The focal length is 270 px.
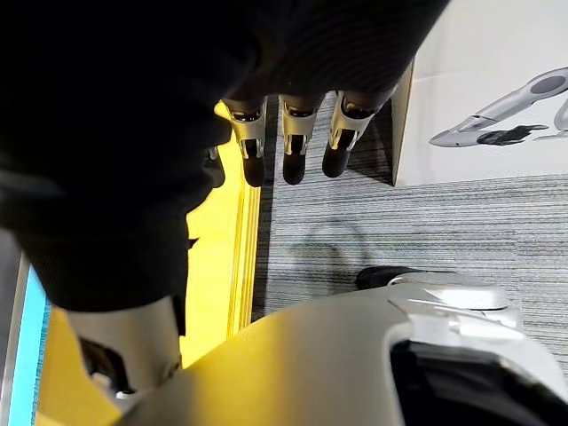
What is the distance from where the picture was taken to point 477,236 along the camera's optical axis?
48.0cm

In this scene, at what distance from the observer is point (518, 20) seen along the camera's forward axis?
18.6 centimetres

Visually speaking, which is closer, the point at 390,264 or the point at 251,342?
the point at 251,342

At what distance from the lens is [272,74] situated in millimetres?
66

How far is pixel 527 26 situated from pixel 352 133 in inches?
7.34

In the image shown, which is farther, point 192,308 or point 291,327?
point 192,308

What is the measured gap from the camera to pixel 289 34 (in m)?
0.054

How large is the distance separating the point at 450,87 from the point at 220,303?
0.414 meters

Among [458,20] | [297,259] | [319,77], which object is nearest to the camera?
[319,77]

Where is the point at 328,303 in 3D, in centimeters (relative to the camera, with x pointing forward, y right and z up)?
(9.3, 1.8, -2.7)

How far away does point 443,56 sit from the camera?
223 mm

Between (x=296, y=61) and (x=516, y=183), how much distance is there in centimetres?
58.4

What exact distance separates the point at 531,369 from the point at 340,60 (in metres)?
0.267

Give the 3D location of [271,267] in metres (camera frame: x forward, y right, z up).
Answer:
(0.641, -0.012, -0.102)

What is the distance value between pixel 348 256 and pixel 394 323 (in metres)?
0.506

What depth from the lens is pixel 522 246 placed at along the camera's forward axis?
45.2cm

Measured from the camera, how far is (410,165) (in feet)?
1.475

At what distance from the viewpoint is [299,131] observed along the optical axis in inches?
5.72

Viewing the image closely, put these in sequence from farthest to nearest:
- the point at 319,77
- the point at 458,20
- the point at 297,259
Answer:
the point at 297,259 > the point at 458,20 > the point at 319,77

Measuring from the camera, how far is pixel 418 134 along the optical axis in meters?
0.345

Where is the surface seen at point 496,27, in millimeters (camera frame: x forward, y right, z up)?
(193, 162, 146)

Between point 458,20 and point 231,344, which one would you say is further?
point 458,20

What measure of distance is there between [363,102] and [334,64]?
0.126ft
